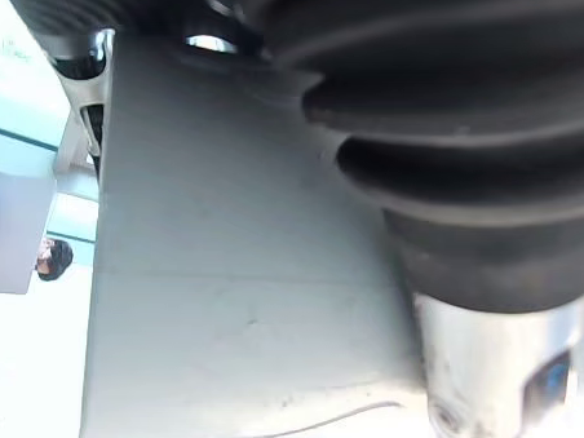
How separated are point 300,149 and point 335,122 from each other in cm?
2.3

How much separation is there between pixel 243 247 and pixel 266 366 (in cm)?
2.3

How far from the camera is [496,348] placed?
0.07 m

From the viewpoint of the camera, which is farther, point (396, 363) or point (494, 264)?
point (396, 363)

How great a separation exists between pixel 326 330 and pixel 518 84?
0.173 ft

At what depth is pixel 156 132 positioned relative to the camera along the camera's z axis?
0.07 m

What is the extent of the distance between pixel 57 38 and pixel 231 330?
0.07 metres

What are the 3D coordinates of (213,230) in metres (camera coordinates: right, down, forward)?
(-0.015, 0.002, 0.074)

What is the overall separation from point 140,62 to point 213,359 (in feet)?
0.19

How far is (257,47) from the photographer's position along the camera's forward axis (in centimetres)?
8.4

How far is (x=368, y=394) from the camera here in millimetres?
81

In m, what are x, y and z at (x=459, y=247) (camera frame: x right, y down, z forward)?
(0.026, 0.004, 0.062)

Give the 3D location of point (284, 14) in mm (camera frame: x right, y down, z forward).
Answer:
(-1, -29, 55)

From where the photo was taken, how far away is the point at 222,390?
7.3 cm

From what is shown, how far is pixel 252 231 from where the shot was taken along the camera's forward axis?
75 mm

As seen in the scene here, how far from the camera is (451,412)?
82 mm

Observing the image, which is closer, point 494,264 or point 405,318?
point 494,264

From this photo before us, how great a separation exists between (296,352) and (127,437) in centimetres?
3.4

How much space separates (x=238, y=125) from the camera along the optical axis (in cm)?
7.8

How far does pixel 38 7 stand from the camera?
70 millimetres
